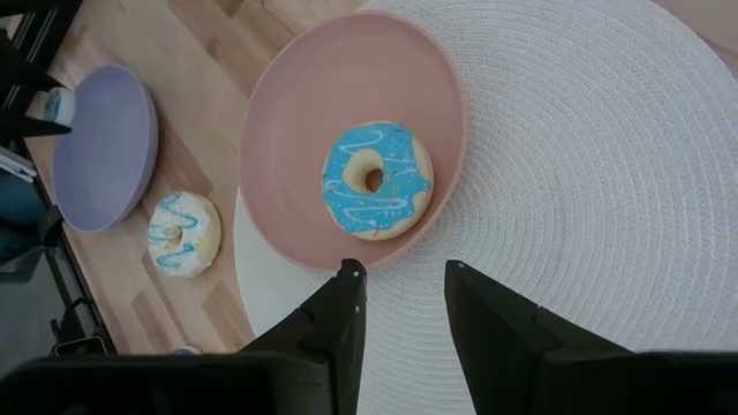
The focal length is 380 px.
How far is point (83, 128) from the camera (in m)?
0.465
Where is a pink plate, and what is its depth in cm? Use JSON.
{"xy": [362, 70], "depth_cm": 29.7}
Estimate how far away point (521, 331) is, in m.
0.065
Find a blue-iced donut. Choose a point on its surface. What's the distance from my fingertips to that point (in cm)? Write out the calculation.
Where the fingertips would meet: at (406, 274), depth: about 10.9 cm
Blue-iced donut: at (377, 145), depth: about 25.2 cm
Ahead = object depth - fingertip depth = 25.2 - 10.9 = 14.3 cm
Right of the fingertips: about -0.5 cm
Down from the fingertips: about -6.2 cm
Distance = sqrt(ahead^2 + right^2 + down^2) = sqrt(14.3^2 + (-0.5)^2 + (-6.2)^2) = 15.6 cm
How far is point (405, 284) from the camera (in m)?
0.270
